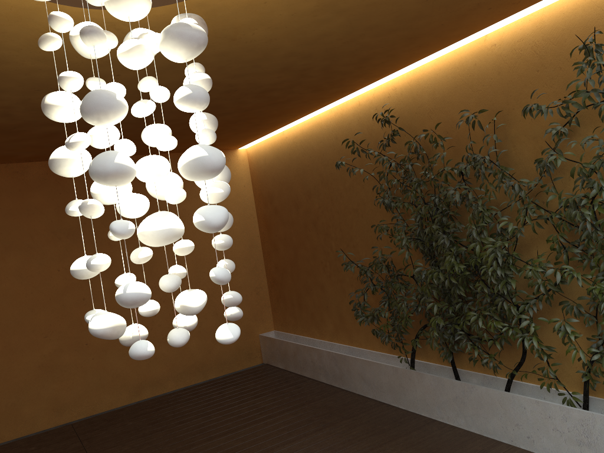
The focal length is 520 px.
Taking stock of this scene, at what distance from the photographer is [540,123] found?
3.56 m

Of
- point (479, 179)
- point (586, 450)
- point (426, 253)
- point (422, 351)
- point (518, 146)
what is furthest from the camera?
point (422, 351)

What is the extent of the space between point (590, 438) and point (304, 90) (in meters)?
3.39

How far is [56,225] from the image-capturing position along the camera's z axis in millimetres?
6050

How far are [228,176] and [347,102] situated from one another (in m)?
3.47

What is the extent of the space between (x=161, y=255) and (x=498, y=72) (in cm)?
455

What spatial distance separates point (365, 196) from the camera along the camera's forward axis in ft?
17.2

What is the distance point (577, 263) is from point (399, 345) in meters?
2.10

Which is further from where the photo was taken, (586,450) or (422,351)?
(422,351)

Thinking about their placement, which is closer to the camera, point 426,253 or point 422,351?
point 426,253

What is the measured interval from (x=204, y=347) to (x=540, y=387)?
169 inches

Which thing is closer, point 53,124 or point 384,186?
point 53,124

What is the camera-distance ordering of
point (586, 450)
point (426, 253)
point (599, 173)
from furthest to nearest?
point (426, 253)
point (586, 450)
point (599, 173)

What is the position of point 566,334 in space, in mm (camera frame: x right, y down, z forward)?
(1659, 679, 3280)

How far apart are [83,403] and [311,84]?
4.47 m

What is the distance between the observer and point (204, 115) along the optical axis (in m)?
2.06

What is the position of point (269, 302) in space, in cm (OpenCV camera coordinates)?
(-45, 108, 739)

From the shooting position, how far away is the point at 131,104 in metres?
4.23

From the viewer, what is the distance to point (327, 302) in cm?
613

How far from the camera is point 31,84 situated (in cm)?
339

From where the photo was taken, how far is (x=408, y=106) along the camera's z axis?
4.59 m

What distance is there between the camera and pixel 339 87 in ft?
15.4

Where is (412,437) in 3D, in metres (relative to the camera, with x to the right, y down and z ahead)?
(0.89, 1.69, 4.19)
